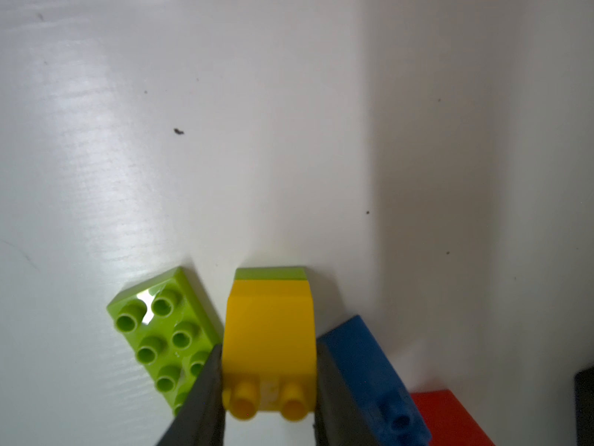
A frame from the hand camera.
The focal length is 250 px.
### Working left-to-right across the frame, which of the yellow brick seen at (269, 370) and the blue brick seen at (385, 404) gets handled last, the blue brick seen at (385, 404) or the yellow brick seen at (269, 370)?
the blue brick

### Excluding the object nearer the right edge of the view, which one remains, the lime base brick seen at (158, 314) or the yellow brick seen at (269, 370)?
the lime base brick

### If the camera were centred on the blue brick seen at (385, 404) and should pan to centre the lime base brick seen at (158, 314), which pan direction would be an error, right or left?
right

